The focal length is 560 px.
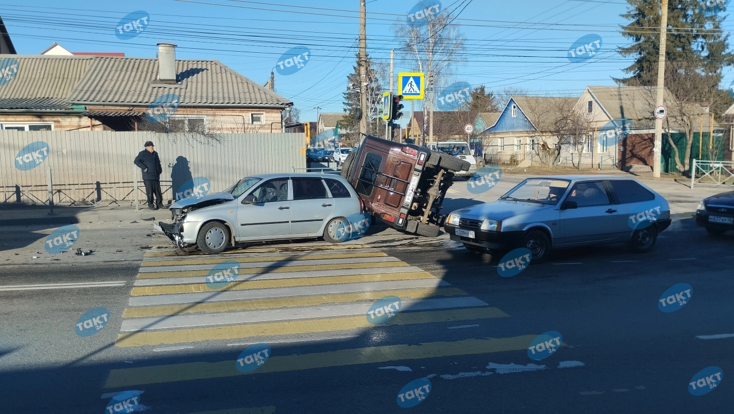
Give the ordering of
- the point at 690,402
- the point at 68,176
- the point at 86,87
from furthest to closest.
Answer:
1. the point at 86,87
2. the point at 68,176
3. the point at 690,402

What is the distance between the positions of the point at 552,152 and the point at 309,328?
128 feet

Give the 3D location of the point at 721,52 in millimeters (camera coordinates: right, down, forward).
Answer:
(31634, -13758, 50344)

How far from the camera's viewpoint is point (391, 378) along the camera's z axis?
4938mm

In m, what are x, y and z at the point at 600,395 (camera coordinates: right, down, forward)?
(1.92, 1.56, 4.66)

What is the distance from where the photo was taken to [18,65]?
26.5 metres

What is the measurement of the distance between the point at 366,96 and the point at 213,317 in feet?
48.2

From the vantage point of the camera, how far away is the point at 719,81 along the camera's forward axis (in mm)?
42531

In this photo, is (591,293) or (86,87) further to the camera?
(86,87)

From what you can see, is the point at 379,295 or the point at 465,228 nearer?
the point at 379,295

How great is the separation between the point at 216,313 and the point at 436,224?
22.8ft

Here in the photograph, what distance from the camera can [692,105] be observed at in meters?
30.2

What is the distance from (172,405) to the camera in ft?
14.4

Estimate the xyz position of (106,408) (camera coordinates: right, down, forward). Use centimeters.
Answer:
(-199, 154, 431)

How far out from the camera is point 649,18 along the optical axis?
47.3 m

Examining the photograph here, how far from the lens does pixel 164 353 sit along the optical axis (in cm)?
547

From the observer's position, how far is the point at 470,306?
23.6 feet

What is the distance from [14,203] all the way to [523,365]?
17169 mm

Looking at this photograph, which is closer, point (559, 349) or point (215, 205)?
point (559, 349)

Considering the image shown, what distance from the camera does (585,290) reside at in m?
8.09

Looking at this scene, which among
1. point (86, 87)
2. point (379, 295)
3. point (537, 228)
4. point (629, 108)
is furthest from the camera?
point (629, 108)

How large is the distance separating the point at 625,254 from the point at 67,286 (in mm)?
9665

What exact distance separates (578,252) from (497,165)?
3402 centimetres
